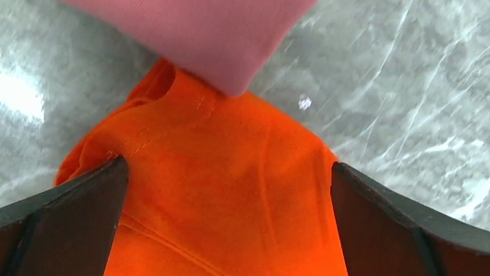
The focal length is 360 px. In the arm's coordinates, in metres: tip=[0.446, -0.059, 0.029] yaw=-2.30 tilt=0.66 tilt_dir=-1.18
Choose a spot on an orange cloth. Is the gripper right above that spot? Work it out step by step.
Orange cloth: pixel (227, 251)
Going straight down, the gripper lands at: (223, 162)
Gap right in the image ≈ 0.003 m
Gap up in the image ≈ -0.048 m
Image right, in the arm's axes = (cos(yaw), sin(yaw)) = (cos(-2.30), sin(-2.30)) = (-0.666, -0.746)
Image up, in the arm's axes = (-sin(yaw), cos(yaw)) = (0.746, -0.666)
Move = gap right · image right + gap up · image up = 0.003 · (-0.666, -0.746) + (-0.048) · (0.746, -0.666) = (-0.038, 0.030) m
New position = tip + move = (0.446, -0.059) + (-0.038, 0.030) = (0.408, -0.029) m
Length of the move = √((-0.038)² + 0.030²) = 0.048 m
Lined up (within 0.02 m)? 0.048 ≥ 0.02, so no
